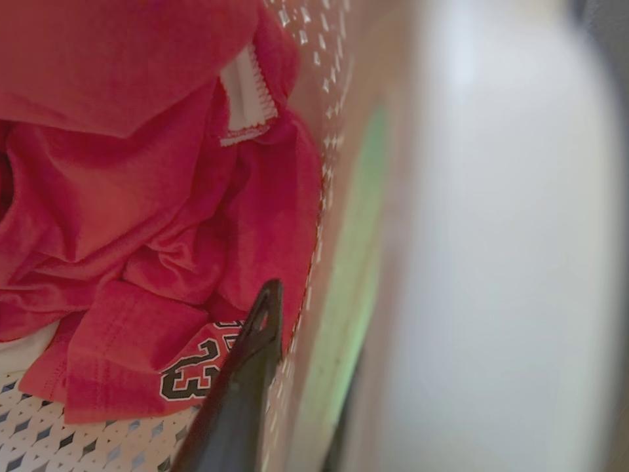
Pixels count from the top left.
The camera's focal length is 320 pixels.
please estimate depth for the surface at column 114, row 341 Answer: About 155mm from the camera.
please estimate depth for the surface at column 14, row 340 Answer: About 174mm from the camera.
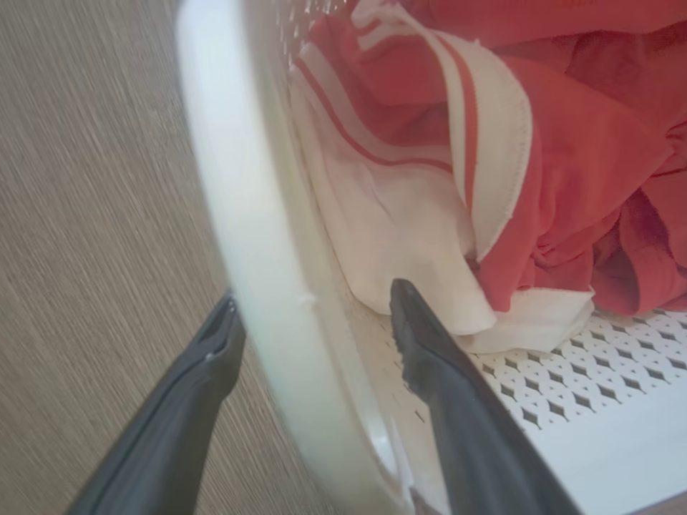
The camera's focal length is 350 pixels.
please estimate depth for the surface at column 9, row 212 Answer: About 195mm from the camera.
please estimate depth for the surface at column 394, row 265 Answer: About 158mm from the camera.
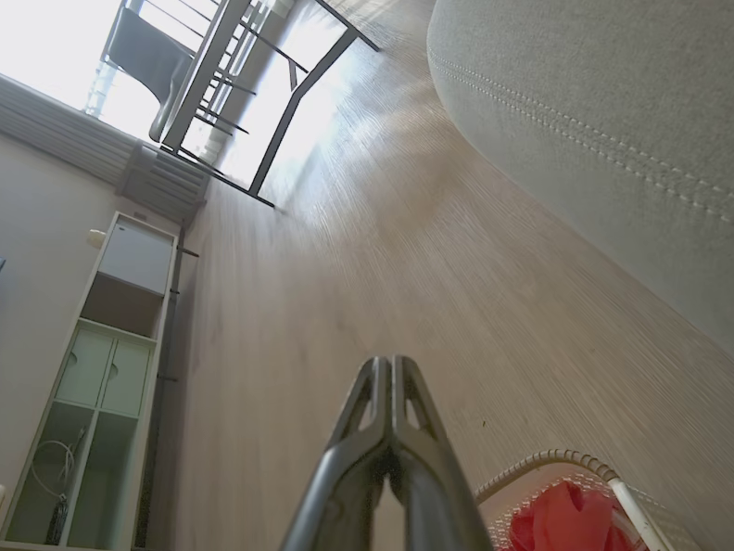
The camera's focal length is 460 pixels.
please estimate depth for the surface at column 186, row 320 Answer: About 2443mm from the camera.
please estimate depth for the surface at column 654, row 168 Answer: About 203mm from the camera.
